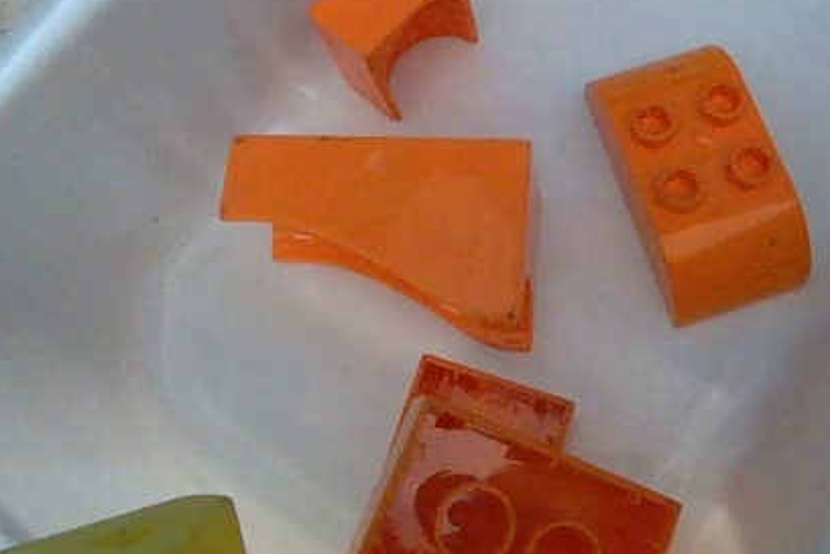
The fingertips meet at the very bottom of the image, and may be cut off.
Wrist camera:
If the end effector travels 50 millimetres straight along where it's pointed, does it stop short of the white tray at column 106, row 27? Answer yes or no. yes
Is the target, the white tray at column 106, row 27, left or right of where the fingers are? left
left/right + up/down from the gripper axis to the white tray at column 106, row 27 85 millimetres left / 41 millimetres up
